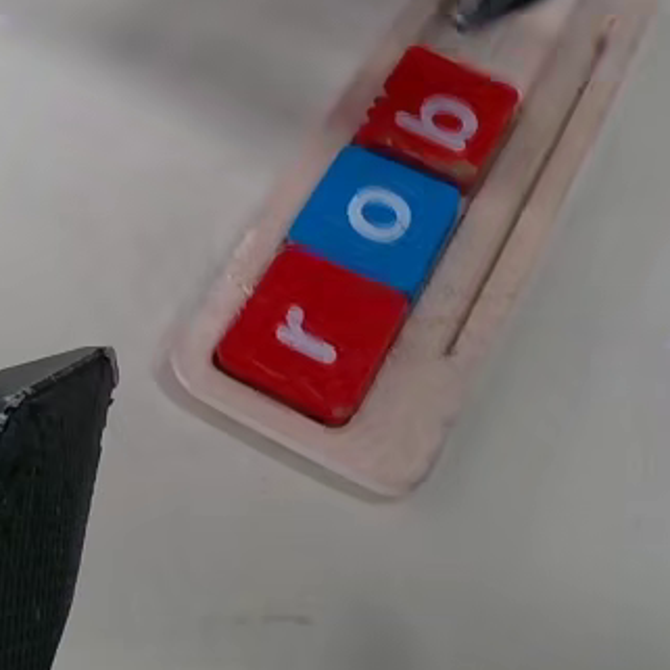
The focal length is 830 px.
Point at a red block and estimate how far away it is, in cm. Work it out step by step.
Location: (316, 326)
Endpoints: (277, 400), (343, 269)
Apparent span = √((343 − 277)² + (400 − 269)²) = 147 px
Actual span ≈ 3.0 cm
Depth = focal length × actual span ÷ apparent span = 830 × 3.0 ÷ 147 = 16.9 cm
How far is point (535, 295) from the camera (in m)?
0.183
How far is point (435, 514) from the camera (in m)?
0.161
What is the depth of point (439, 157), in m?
0.186
